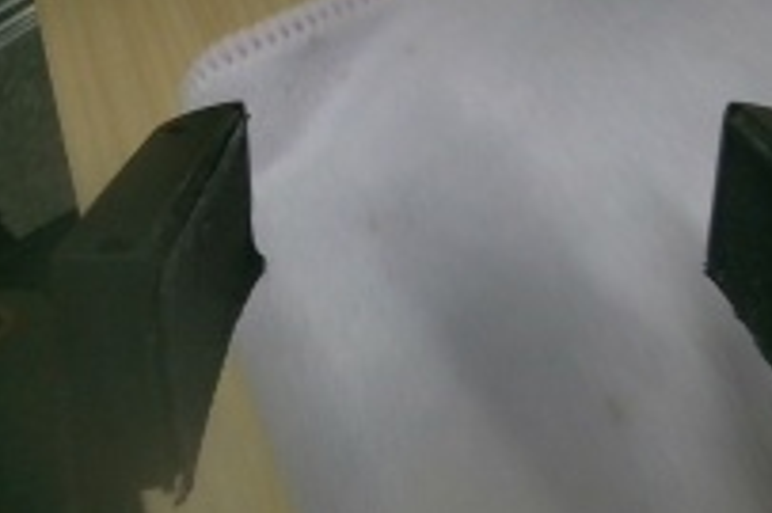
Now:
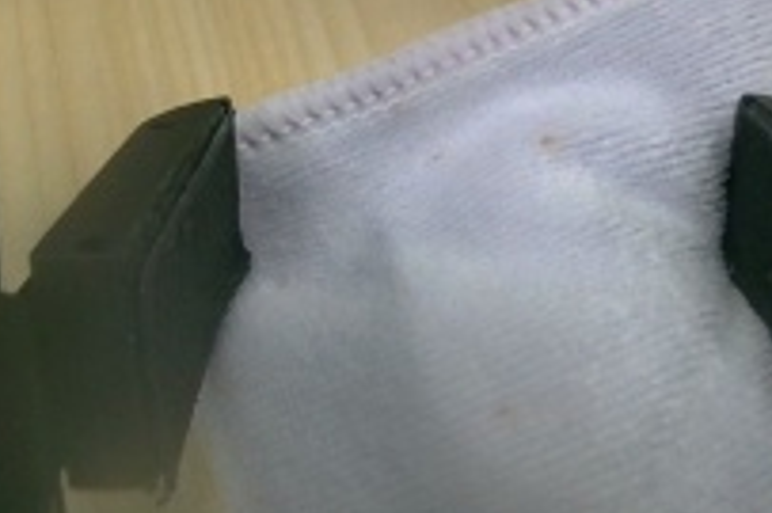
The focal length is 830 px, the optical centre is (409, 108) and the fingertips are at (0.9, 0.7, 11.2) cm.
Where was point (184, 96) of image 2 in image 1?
[200, 104]
